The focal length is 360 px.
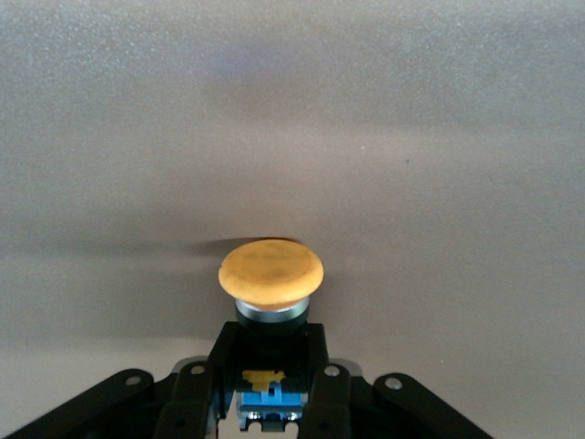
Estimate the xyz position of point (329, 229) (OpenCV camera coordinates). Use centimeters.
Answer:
(1.4, 0.2, 14.6)

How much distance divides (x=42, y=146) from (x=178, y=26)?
6.7cm

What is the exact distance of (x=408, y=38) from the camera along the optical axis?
0.381 feet

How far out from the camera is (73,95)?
0.398ft

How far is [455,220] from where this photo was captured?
146 millimetres

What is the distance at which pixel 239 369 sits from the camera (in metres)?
0.135

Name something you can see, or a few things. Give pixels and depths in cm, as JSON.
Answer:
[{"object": "button", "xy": [271, 274], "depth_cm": 12.5}]

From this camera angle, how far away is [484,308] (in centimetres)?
16.7

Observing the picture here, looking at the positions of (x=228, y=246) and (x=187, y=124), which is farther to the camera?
(x=228, y=246)

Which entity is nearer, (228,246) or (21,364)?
(228,246)

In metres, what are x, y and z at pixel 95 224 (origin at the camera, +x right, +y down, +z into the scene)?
(-0.081, 0.000, 0.143)

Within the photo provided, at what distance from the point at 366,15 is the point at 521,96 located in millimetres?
63

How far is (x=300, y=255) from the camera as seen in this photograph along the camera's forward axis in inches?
5.29

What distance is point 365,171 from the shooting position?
13.6cm

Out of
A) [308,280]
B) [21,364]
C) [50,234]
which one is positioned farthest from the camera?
[21,364]

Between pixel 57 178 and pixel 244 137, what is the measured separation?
0.243 ft

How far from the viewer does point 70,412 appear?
0.097 m
